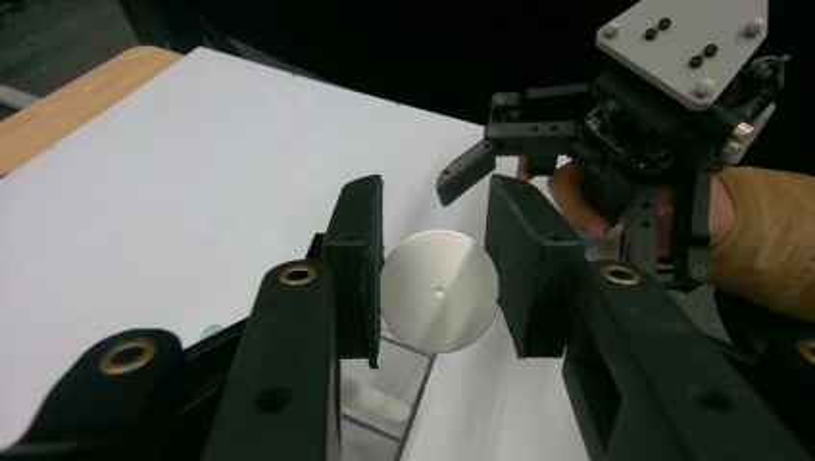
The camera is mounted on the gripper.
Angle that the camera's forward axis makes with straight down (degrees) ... 39
